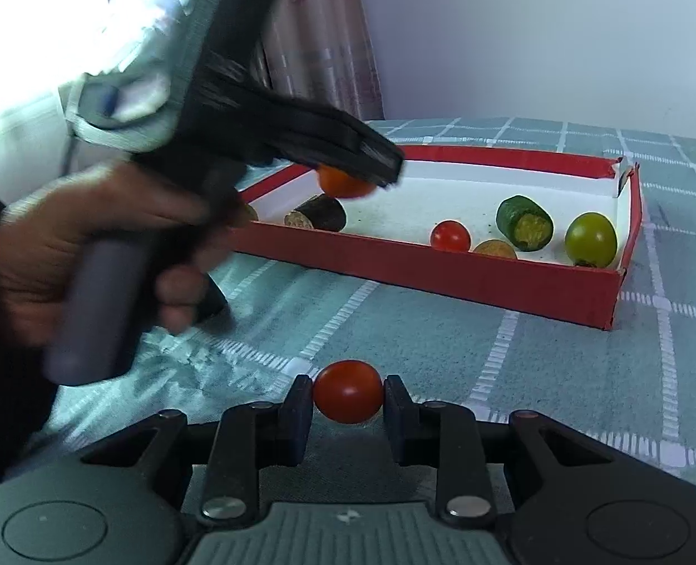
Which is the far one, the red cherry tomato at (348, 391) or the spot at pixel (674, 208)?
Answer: I think the spot at pixel (674, 208).
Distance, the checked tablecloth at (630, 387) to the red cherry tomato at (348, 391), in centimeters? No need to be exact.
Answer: Looks like 13 centimeters.
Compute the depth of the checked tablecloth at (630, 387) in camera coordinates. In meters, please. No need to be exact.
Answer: Depth: 0.15 meters.
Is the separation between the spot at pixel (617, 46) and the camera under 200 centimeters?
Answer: yes
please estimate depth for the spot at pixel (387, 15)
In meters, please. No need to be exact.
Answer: About 1.20 meters.
